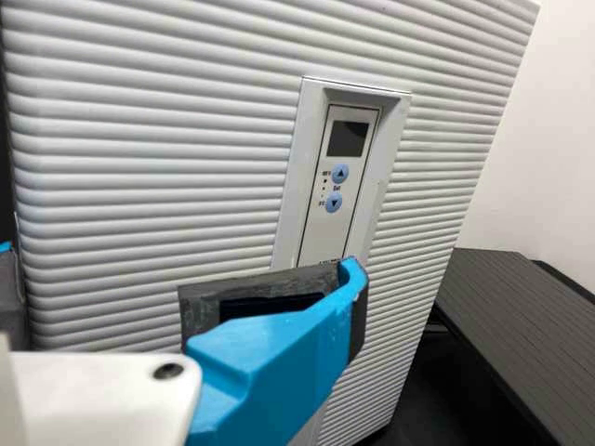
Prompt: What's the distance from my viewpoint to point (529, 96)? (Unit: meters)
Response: Roughly 0.730 m.

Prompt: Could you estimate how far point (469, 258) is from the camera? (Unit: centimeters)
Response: Its depth is about 57.6 cm.

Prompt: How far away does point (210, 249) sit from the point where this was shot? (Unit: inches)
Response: I'd estimate 8.5 in.

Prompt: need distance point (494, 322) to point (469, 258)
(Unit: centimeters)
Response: Around 15.3 cm, point to point.

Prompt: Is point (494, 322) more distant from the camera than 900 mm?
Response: nope

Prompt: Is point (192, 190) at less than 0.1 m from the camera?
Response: nope

